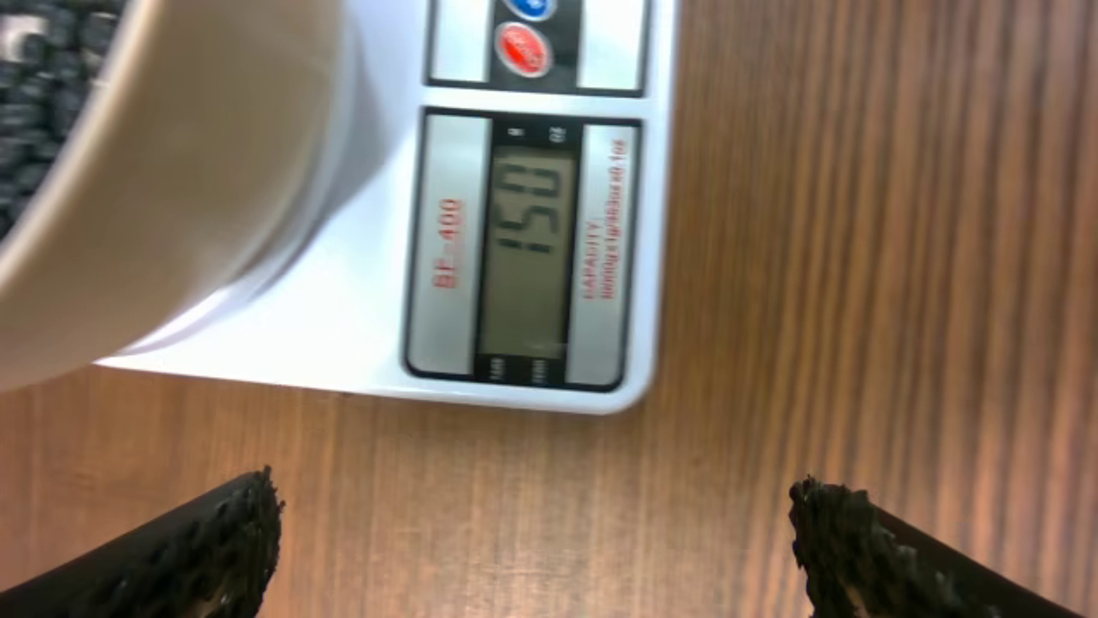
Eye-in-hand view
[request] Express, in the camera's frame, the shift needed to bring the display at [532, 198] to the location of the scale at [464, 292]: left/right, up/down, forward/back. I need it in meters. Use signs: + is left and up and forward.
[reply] (+0.017, -0.023, +0.000)
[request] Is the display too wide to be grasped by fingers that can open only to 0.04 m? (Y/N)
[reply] N.
